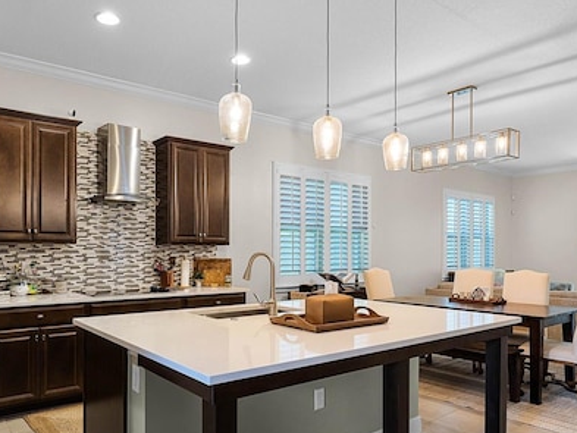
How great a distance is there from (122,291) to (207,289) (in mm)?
839

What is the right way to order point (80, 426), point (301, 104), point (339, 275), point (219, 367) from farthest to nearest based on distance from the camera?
point (339, 275) → point (301, 104) → point (80, 426) → point (219, 367)

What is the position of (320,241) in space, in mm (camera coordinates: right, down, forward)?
(418, 349, 6406)

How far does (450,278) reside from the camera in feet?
27.1

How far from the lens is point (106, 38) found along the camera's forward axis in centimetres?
366

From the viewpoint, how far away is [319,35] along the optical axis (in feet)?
12.3

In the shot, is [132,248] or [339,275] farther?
[339,275]

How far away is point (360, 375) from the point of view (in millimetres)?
2872

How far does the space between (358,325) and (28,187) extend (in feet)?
9.61

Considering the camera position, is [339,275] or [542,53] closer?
[542,53]

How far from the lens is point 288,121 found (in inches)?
239

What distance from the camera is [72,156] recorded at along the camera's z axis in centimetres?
395

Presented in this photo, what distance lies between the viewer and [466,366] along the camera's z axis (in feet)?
17.5

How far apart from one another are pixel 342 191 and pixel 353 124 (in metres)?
0.97

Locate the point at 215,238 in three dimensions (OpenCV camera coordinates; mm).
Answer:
(-786, 238, 4914)

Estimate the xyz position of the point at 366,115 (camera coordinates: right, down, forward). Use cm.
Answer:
(92, -122, 596)

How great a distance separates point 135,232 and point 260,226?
5.36 feet

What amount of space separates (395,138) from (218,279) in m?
2.60

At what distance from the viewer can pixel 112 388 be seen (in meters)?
2.14

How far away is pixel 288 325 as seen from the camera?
7.46 feet

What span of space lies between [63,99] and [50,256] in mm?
1455

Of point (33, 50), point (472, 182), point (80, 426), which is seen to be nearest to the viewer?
point (80, 426)

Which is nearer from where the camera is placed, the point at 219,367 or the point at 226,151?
the point at 219,367
